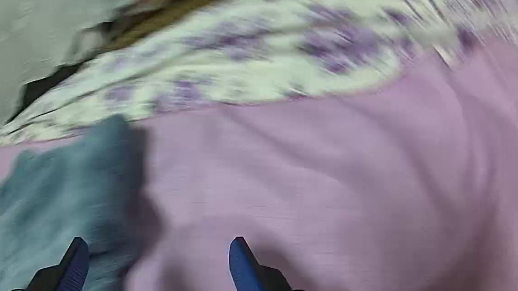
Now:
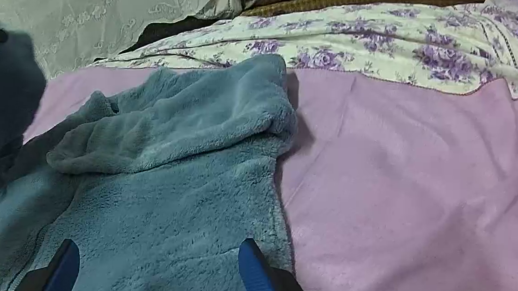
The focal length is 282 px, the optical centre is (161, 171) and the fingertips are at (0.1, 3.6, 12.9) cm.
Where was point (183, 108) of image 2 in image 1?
[28, 217]
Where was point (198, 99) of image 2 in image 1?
[40, 203]
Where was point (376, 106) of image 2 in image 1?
[244, 156]
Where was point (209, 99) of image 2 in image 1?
[49, 200]
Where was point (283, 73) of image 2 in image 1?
[119, 142]
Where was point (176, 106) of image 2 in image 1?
[23, 215]
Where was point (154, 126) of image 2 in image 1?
[8, 243]
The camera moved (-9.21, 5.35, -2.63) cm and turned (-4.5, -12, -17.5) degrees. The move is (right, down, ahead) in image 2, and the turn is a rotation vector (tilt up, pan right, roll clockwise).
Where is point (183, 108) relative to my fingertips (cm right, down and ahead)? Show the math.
Match in image 1: (28, 217)
Lens distortion: too large to triangulate
Depth ~ 27.1 cm
Right of the camera ~ 2.2 cm
Down from the camera ~ -6.2 cm
From the fingertips = (right, down, depth) - fingertips = (2.2, -6.2, 27.1) - (0.1, 3.6, 12.9) = (2.1, -9.8, 14.2) cm
Would closing now pinch that exact spot? no
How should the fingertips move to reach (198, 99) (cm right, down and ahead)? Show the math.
Match in image 1: (40, 203)
Lens distortion: too large to triangulate
Depth ~ 26.8 cm
Right of the camera ~ 3.7 cm
Down from the camera ~ -7.0 cm
From the fingertips = (right, down, depth) - fingertips = (3.7, -7.0, 26.8) - (0.1, 3.6, 12.9) = (3.6, -10.6, 13.9) cm
Would closing now pinch that exact spot? no
